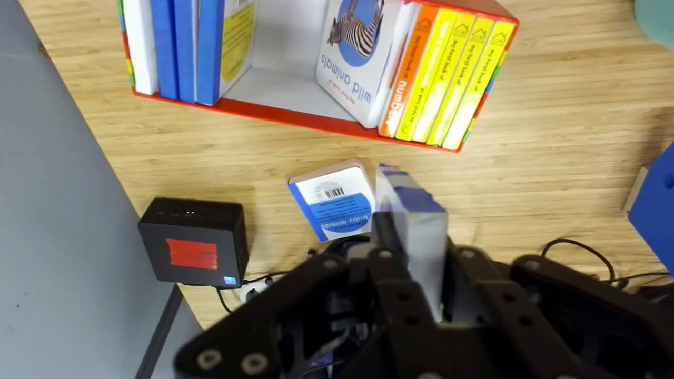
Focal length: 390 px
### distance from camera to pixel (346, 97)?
Roughly 33.7 cm.

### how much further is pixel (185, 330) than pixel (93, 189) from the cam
Roughly 38.6 cm.

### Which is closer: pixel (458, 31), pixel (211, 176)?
Pixel (458, 31).

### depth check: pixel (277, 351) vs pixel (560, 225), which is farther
Pixel (560, 225).

